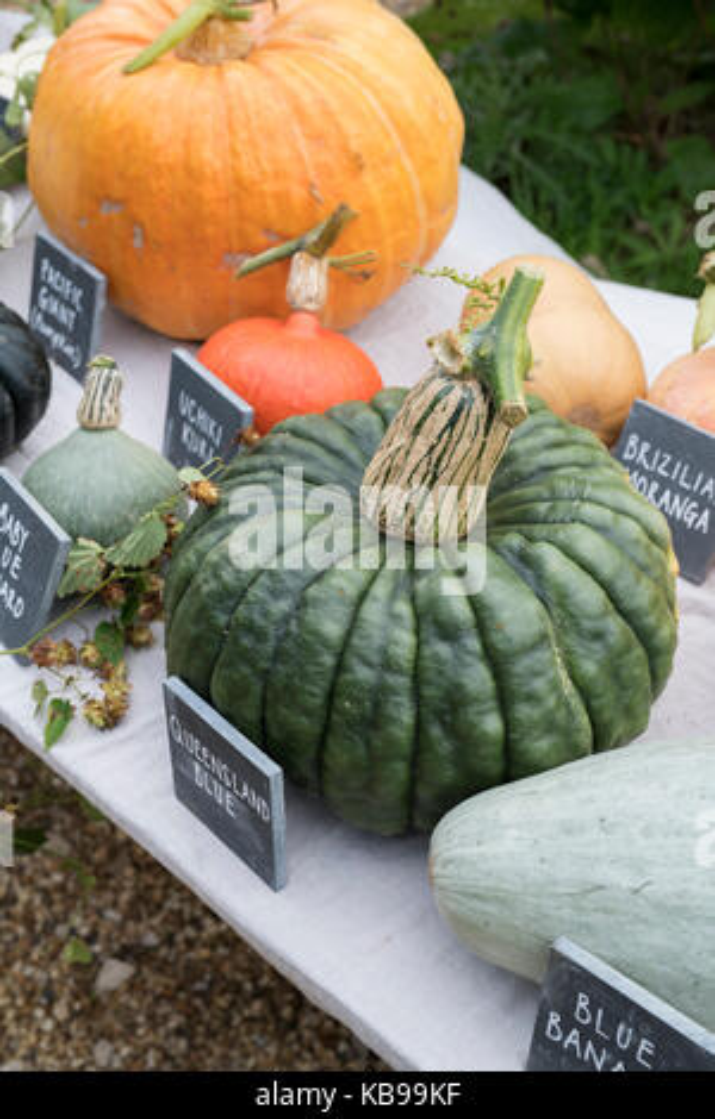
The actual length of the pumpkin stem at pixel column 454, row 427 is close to 159 millimeters.
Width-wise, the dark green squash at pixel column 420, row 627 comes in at 279 millimeters.
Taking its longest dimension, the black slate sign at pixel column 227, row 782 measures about 131 millimeters.
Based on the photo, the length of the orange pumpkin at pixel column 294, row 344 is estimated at 165 millimeters.
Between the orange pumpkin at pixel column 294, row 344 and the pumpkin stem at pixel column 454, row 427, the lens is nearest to the pumpkin stem.
